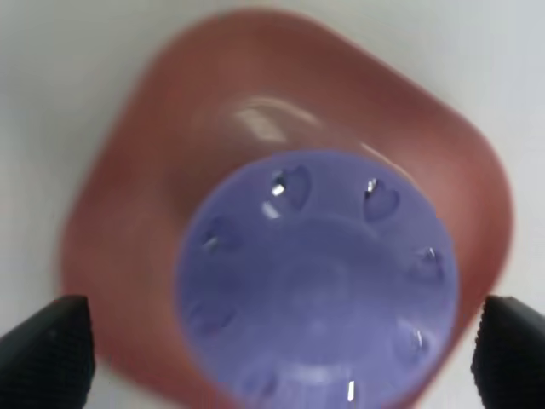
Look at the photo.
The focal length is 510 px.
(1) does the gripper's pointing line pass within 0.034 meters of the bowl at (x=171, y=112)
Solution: No
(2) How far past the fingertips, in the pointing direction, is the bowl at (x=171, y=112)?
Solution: 8.5 centimeters
